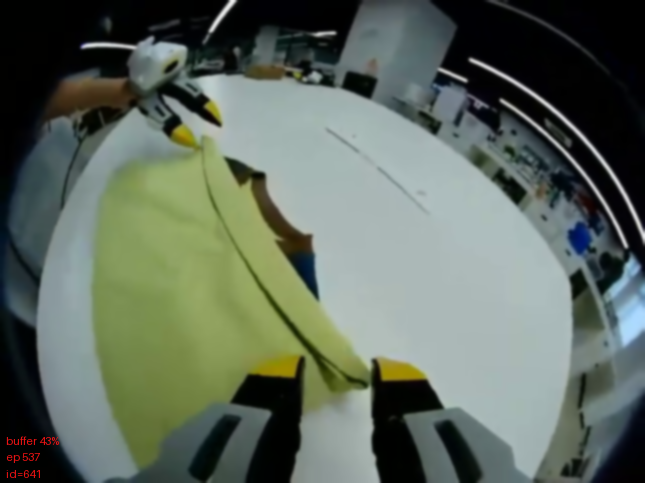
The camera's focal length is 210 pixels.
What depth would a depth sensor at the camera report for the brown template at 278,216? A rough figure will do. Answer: 20 centimeters.
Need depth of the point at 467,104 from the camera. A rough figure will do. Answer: 147 centimeters.
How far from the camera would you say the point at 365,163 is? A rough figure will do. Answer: 34 centimeters.
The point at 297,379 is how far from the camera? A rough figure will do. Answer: 8 centimeters.
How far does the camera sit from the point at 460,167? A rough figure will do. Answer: 54 centimeters.
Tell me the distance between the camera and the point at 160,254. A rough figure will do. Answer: 13 centimeters.
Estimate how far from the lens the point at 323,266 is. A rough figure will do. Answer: 19 centimeters.
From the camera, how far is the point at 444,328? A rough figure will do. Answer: 18 centimeters.
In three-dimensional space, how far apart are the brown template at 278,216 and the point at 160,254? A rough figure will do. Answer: 12 centimeters.
